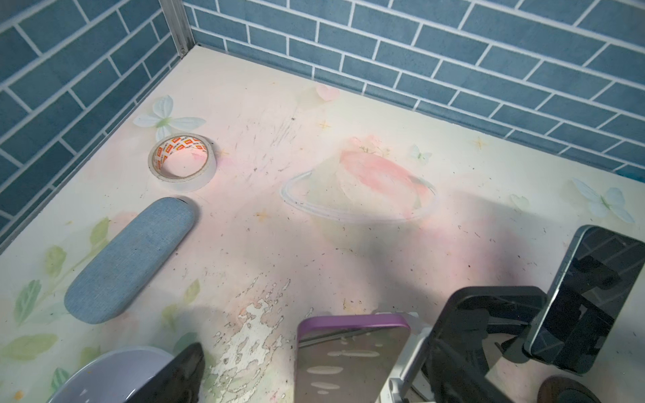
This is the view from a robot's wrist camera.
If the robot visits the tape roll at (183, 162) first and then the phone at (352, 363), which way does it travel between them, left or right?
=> right
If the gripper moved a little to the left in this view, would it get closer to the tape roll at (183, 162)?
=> yes
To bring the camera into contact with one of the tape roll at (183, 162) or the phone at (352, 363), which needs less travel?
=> the phone
